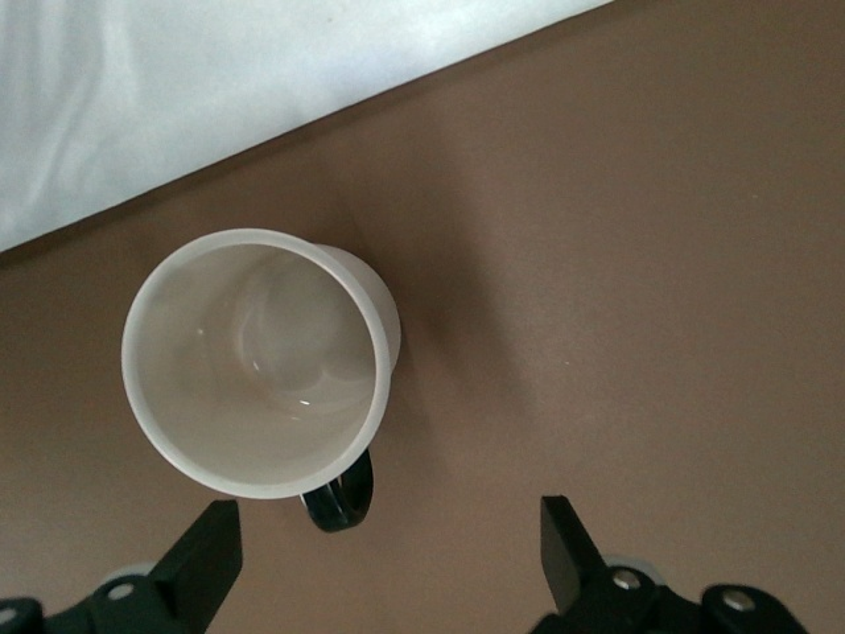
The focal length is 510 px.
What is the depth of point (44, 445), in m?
0.279
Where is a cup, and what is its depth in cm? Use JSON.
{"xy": [259, 353], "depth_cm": 26.6}
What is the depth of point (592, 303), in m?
0.255
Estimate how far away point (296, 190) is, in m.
0.256
